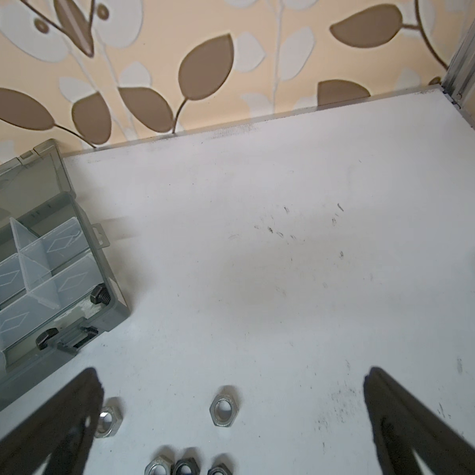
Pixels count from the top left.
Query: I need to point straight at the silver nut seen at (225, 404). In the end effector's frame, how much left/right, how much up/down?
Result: left 0.6cm, down 17.2cm
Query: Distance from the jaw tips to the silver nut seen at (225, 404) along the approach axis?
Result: 10.2cm
